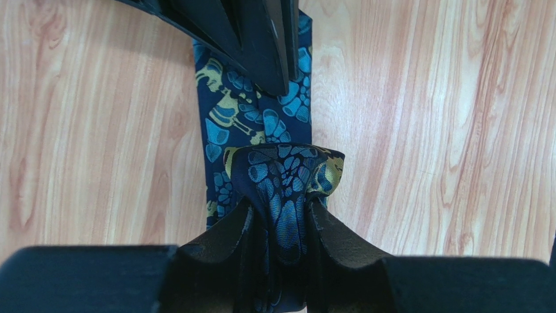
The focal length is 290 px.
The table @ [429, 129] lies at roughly 7.5 inches from the camera.
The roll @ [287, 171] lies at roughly 4.9 inches from the camera.
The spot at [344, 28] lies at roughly 7.6 inches from the camera.
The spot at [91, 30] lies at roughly 7.9 inches from the camera.
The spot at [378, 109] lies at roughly 7.6 inches from the camera.
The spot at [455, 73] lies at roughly 7.4 inches from the camera.
